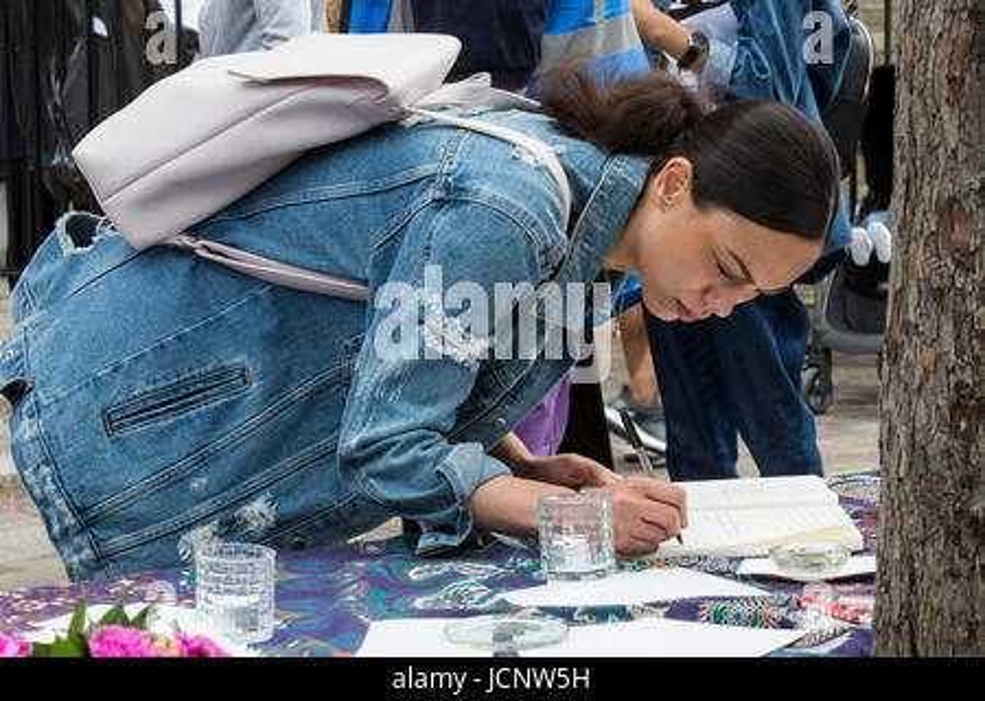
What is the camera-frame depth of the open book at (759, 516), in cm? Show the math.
Edge pixels: (658, 550), (863, 543)
Real size across the view ~ 19.3 cm
Apparent size = sqrt((863 - 658)**2 + (550 - 543)**2) = 205 px
Focal length ~ 2470 px
Distance from the camera = focal length * real size / apparent size = 2470 * 19.3 / 205 = 232.5 cm
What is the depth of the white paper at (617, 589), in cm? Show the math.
Edge pixels: (500, 598), (732, 581)
Real size across the view ~ 19.6 cm
Apparent size = sqrt((732 - 500)**2 + (598 - 581)**2) = 233 px
Distance from the camera = focal length * real size / apparent size = 2470 * 19.6 / 233 = 207.8 cm
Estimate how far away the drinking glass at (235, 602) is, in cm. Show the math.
Edge pixels: (237, 543), (237, 648)
Real size across the view ~ 8.4 cm
Apparent size = 648 - 543 = 105 px
Distance from the camera = focal length * real size / apparent size = 2470 * 8.4 / 105 = 197.6 cm
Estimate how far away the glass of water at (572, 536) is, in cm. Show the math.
Edge pixels: (578, 492), (578, 580)
Real size across the view ~ 7.6 cm
Apparent size = 580 - 492 = 88 px
Distance from the camera = focal length * real size / apparent size = 2470 * 7.6 / 88 = 213.3 cm
